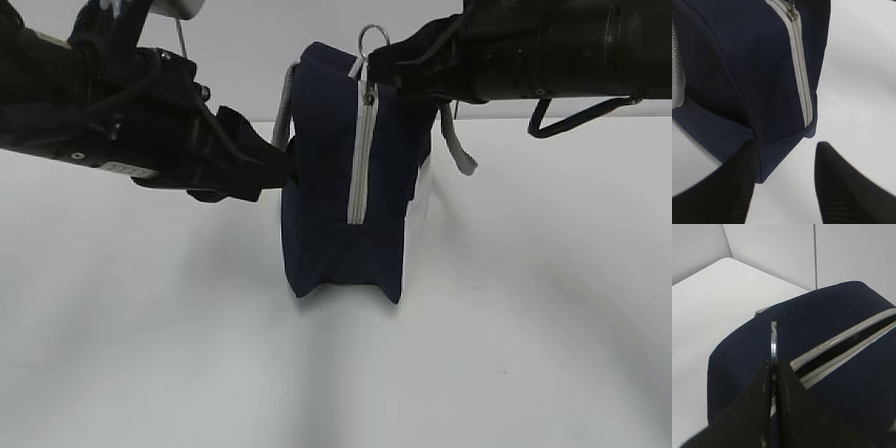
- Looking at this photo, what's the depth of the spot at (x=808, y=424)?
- 6.7 cm
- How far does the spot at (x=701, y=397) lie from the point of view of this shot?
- 42.3 cm
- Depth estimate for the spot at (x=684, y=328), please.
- 57.9 cm
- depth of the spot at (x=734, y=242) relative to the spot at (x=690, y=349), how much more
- 29.3 cm
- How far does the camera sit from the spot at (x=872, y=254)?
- 45.0 cm
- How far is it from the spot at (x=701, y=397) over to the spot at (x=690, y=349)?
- 14.1 cm
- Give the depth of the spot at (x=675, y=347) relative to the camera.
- 53.3 cm
